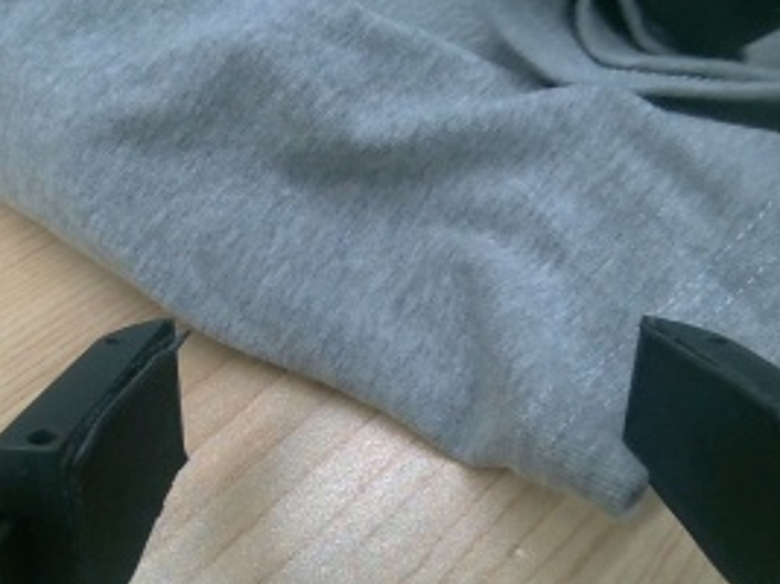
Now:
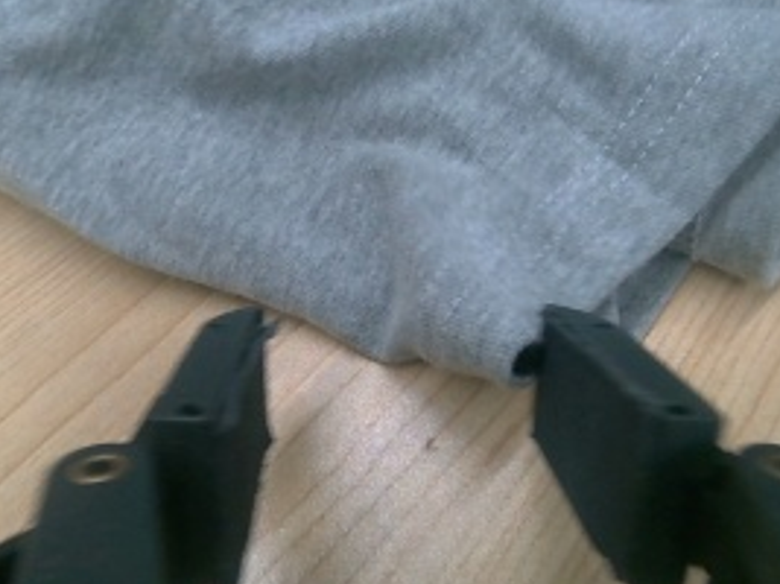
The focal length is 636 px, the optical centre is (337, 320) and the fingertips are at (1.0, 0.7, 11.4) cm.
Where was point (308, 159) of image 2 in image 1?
[394, 244]
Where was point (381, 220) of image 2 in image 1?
[468, 316]
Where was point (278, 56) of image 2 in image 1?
[379, 142]
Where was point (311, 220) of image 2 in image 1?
[395, 309]
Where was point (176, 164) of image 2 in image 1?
[264, 242]
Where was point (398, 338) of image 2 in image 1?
[487, 446]
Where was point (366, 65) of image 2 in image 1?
[463, 156]
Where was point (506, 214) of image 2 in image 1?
[602, 331]
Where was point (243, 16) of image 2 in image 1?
[345, 98]
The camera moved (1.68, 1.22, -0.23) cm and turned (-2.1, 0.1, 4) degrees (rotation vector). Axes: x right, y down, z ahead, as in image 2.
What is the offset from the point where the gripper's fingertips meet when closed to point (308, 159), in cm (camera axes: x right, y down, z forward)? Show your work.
Same point in image 1: (394, 244)
Lens distortion: small
Without the rotation = (394, 244) rotated by (2.1, -0.1, -4) degrees = (387, 216)
Parallax in x = 387 - 308 = 79 px
Pixels from centre = 387 - 337 = 50 px
Depth = (focal length * move right - pixels from centre * move ahead) / parallax = (636 * 1.68 - 50 * (-0.23)) / 79 = (1068.48 - (-11.5)) / 79 = 1079.98 / 79 = 13.7 cm
Right of the camera = (x - centre x) * depth / focal length = (308 - 337) * 13.7 / 636 = -0.6 cm
Down from the camera = (y - centre y) * depth / focal length = (159 - 320) * 13.7 / 636 = -3.5 cm
Offset = (right, down, depth) - fingertips = (-0.6, -3.5, 13.7) - (1.0, 0.7, 11.4) = (-1.6, -4.2, 2.3) cm
Would the fingertips close on that exact spot? no
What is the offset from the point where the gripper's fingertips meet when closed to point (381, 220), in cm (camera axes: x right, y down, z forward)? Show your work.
Same point in image 1: (468, 316)
Lens distortion: small
Without the rotation = (468, 316) rotated by (2.1, -0.1, -4) degrees = (466, 284)
Parallax in x = 466 - 381 = 85 px
Pixels from centre = 466 - 337 = 129 px
Depth = (focal length * move right - pixels from centre * move ahead) / parallax = (636 * 1.68 - 129 * (-0.23)) / 85 = (1068.48 - (-29.67)) / 85 = 1098.15 / 85 = 12.9 cm
Right of the camera = (x - centre x) * depth / focal length = (381 - 337) * 12.9 / 636 = 0.9 cm
Down from the camera = (y - centre y) * depth / focal length = (220 - 320) * 12.9 / 636 = -2.0 cm
Offset = (right, down, depth) - fingertips = (0.9, -2.0, 12.9) - (1.0, 0.7, 11.4) = (-0.1, -2.7, 1.5) cm
Would the fingertips close on that exact spot? no
